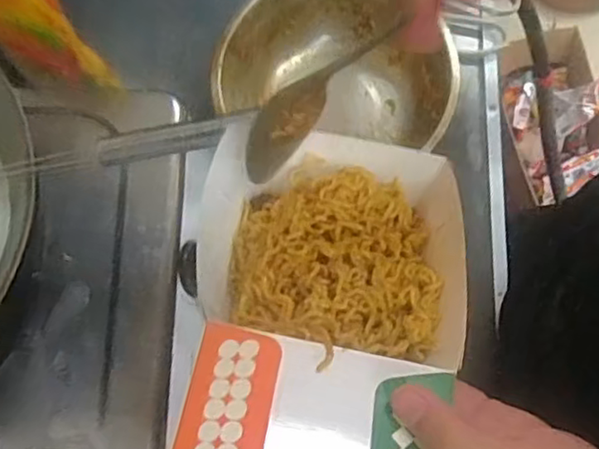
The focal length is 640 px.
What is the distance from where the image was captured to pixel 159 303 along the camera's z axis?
0.511 metres

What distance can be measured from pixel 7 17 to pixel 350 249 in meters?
0.358

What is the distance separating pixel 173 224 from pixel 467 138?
0.959 ft

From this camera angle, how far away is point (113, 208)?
0.517 meters

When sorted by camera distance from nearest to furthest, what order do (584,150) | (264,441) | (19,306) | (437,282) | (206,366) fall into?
(264,441)
(206,366)
(437,282)
(19,306)
(584,150)

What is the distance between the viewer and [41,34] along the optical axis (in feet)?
1.741

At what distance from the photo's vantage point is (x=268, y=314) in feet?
0.976

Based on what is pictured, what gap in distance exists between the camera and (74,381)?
49.5 cm

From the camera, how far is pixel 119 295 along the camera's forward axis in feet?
1.696

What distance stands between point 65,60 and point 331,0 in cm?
24.1

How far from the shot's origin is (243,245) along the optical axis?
12.75 inches

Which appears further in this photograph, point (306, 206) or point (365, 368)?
point (306, 206)

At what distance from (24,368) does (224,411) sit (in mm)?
312

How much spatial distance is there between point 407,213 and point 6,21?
14.30 inches

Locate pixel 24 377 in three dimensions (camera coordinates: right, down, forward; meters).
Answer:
(-0.200, 0.114, 0.488)

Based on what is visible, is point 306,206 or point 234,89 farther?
point 234,89

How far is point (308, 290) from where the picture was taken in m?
0.302

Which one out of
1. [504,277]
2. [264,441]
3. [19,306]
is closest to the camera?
[264,441]

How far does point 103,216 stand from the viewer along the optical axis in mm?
516

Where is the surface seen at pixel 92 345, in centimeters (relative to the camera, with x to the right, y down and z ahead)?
(-15.6, 9.4, 50.6)

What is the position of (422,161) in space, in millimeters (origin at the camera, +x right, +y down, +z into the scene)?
(62, -31, 320)

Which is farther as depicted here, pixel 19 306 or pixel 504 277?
pixel 504 277

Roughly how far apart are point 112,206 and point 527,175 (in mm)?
992
